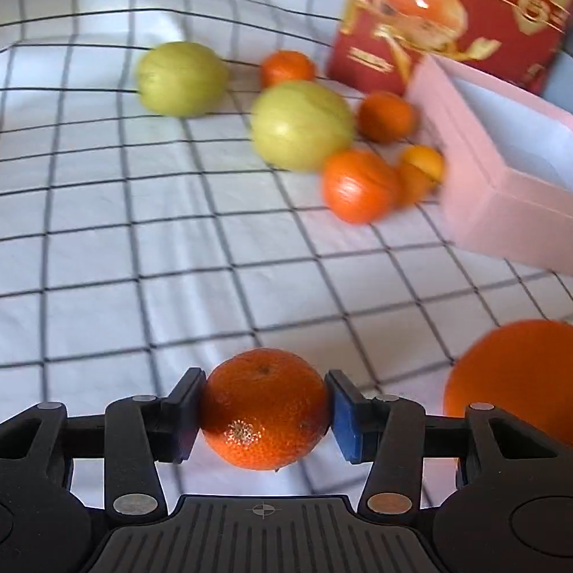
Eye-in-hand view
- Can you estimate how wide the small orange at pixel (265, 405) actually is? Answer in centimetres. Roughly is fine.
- 4 centimetres.
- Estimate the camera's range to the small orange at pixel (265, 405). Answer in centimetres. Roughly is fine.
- 12 centimetres.
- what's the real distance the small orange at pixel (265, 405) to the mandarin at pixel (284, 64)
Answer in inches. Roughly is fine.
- 11 inches.
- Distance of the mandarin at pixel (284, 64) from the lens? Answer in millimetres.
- 321 millimetres.
